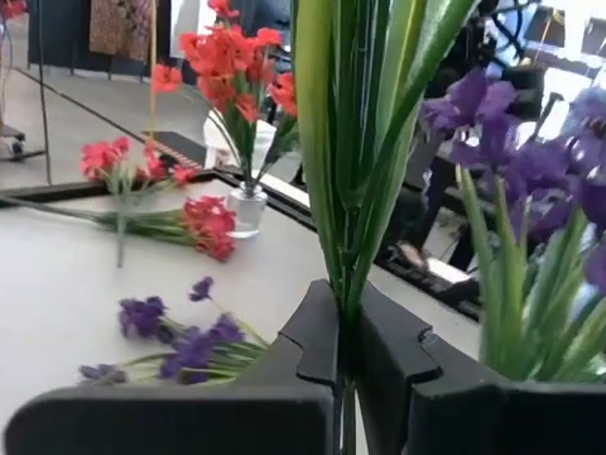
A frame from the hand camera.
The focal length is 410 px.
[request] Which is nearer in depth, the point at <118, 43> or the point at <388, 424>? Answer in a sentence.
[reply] I'd say the point at <388, 424>.
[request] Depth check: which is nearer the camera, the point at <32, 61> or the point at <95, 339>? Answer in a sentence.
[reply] That's the point at <95, 339>.
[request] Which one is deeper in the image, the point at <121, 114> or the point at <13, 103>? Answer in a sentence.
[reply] I'd go with the point at <121, 114>.
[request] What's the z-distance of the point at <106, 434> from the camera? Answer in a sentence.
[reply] It's about 0.04 metres away.
